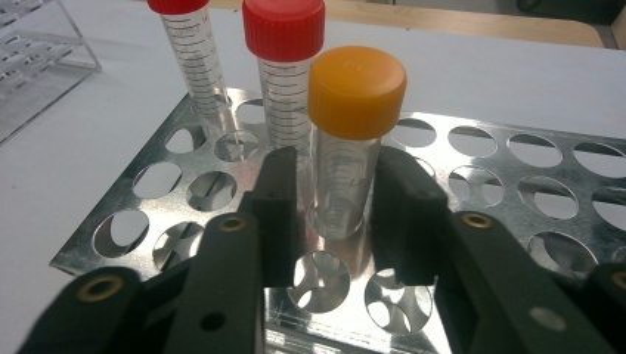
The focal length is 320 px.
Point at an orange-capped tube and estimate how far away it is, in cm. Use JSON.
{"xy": [353, 139], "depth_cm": 7.1}
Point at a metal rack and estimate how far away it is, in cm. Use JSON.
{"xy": [510, 177], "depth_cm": 10.6}
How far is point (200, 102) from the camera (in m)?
0.141
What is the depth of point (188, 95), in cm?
15.9
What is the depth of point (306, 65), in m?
0.086
